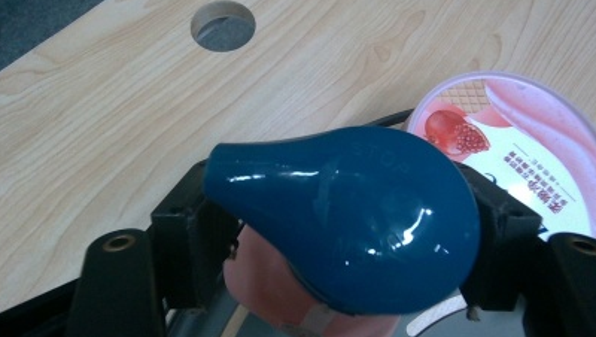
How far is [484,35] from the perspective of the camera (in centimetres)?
25.9

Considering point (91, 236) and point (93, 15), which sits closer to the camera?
point (91, 236)

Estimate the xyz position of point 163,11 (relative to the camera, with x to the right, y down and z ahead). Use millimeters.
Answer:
(-106, -124, 254)

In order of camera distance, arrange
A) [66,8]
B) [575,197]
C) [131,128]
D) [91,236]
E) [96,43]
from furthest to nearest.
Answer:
[66,8] > [96,43] > [131,128] > [91,236] > [575,197]

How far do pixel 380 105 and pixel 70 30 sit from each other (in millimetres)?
240

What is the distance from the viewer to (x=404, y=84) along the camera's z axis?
0.788 ft

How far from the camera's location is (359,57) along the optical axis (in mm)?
247

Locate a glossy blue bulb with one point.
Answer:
(349, 219)

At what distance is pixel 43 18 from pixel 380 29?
1.189 m

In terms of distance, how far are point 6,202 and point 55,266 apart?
54mm

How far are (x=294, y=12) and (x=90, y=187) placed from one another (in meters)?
0.195

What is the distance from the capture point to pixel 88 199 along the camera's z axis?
0.203 m

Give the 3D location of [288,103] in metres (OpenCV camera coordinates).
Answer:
(-0.007, -0.046, 0.231)

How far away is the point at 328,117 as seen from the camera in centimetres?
22.8

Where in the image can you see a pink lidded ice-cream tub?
(520, 152)

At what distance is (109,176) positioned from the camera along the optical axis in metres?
0.208

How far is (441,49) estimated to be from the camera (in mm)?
252

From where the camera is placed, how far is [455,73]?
0.805ft

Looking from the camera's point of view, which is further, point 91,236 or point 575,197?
point 91,236
